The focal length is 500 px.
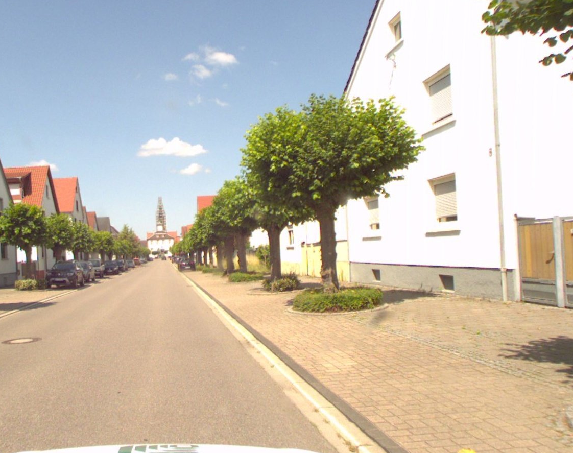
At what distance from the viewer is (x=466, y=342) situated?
26.1ft

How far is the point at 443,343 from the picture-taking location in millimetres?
7956

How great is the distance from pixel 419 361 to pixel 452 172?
27.2ft

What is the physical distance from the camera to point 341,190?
12.1 metres

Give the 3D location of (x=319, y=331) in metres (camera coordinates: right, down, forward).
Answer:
(0.52, 1.90, 9.48)

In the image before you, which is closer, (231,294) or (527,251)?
(527,251)

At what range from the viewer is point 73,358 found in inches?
267

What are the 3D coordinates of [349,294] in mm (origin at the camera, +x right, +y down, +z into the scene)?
(1251, 1530, 11878)

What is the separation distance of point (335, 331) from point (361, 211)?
1093cm

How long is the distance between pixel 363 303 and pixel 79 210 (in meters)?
54.8

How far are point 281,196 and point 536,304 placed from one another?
550cm

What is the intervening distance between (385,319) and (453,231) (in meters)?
4.67

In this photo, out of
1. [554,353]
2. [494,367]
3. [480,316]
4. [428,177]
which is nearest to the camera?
[494,367]

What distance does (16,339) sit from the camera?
869cm

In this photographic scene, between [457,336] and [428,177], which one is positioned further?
[428,177]

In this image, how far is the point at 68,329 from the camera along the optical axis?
9.78 metres

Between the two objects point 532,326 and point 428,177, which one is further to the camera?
point 428,177

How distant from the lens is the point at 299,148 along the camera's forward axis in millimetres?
12077

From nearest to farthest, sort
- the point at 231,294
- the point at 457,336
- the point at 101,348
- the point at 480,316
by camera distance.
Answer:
1. the point at 101,348
2. the point at 457,336
3. the point at 480,316
4. the point at 231,294

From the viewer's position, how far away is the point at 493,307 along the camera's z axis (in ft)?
37.1

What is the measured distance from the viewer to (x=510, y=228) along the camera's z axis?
40.2 feet

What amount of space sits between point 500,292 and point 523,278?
770mm

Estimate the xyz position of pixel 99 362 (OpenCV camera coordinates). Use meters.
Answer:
(-2.67, 1.92, 6.62)
